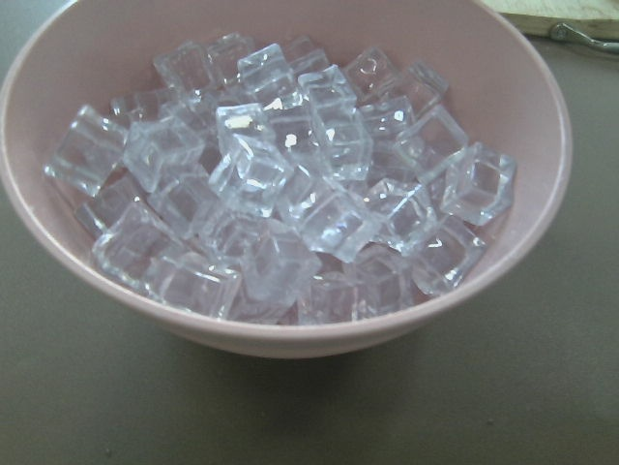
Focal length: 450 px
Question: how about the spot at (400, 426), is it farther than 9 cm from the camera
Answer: Yes.

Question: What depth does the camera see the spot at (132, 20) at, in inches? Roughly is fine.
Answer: About 8 in.

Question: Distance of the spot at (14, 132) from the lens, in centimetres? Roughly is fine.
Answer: About 16 cm.

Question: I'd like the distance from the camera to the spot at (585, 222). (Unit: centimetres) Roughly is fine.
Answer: About 28 cm.

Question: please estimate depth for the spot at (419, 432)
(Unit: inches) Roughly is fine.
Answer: About 8 in.

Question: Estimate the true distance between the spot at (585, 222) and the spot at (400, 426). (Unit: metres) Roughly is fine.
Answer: About 0.18 m.

